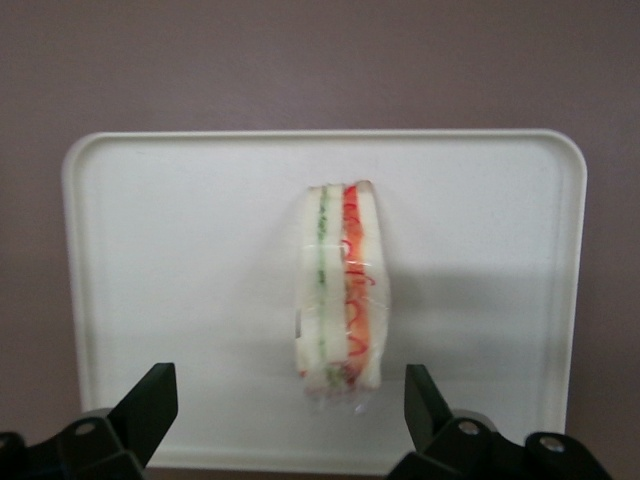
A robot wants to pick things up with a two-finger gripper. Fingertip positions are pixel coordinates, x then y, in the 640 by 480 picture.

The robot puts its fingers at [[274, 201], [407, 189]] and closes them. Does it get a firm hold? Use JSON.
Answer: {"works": false, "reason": "slips"}

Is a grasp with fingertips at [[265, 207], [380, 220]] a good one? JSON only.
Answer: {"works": false, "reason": "slips"}

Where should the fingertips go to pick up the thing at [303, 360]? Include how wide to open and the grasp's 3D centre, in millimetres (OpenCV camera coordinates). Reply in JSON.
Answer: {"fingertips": [[283, 283], [402, 286]], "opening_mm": 75, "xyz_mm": [12, 25, 246]}

